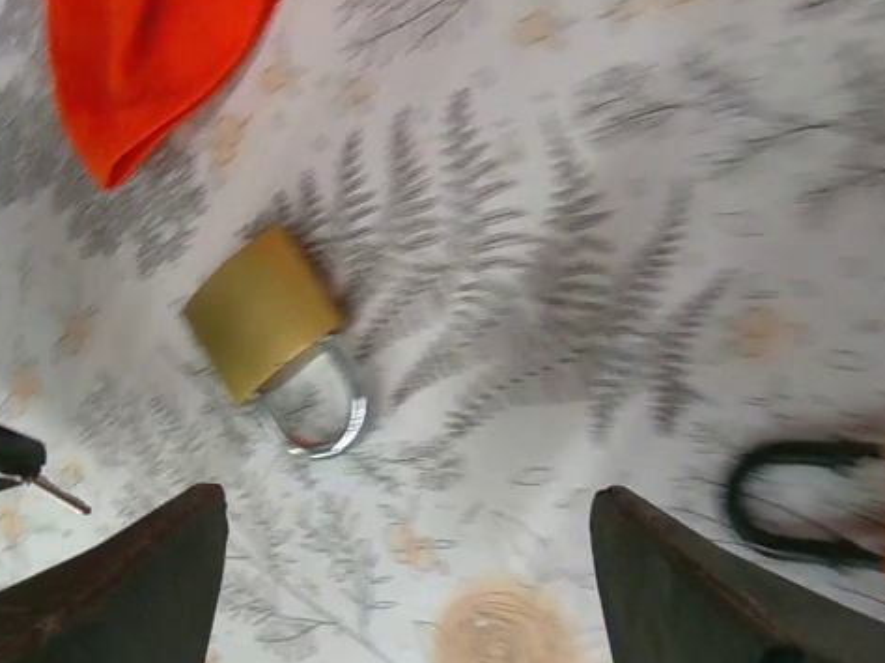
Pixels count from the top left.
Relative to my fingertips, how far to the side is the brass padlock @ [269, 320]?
4.4 centimeters to the left
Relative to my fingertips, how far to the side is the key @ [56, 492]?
13.9 centimeters to the left
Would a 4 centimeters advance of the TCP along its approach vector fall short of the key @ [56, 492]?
Yes
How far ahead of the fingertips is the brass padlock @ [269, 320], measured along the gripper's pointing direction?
Roughly 10.1 centimeters
